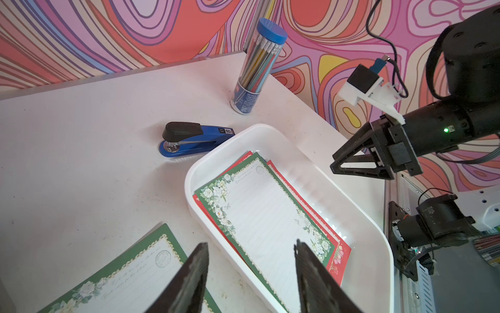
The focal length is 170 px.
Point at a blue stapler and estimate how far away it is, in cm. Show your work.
Pixel: (190, 138)
Edge pixels: (196, 123), (196, 153)
Span in pixels = 153 − 123 = 30 px
Physical span ≈ 5.9 cm
Depth = focal length × physical span ÷ span in pixels = 170 × 5.9 ÷ 30 = 33.4 cm
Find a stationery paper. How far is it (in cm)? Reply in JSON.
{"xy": [125, 287], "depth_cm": 21.3}
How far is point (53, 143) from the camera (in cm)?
27.1
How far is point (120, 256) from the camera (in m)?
0.228
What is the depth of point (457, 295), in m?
0.424
